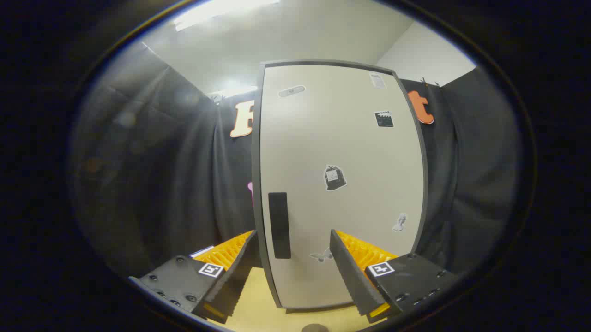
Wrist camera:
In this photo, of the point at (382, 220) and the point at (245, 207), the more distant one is the point at (245, 207).
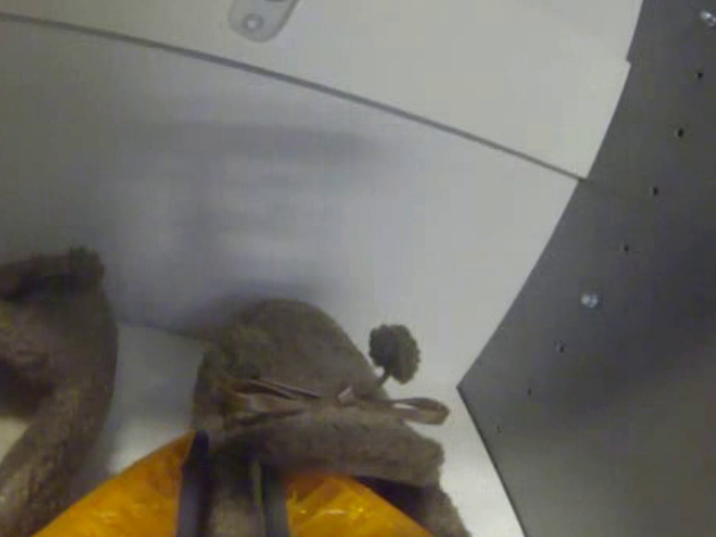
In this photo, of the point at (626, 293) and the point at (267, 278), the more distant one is the point at (267, 278).
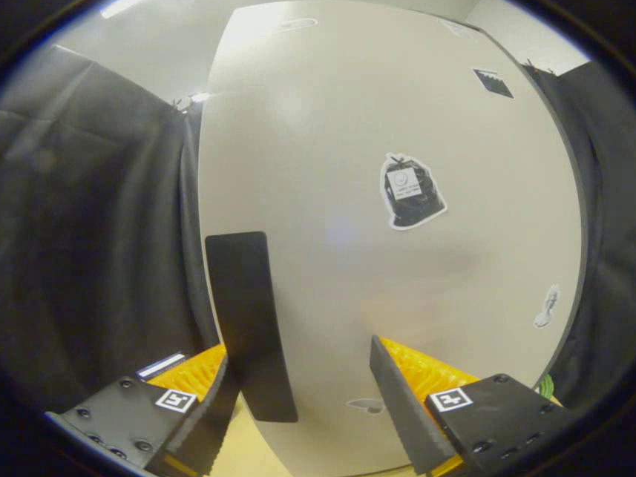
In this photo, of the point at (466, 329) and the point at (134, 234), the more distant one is the point at (134, 234).
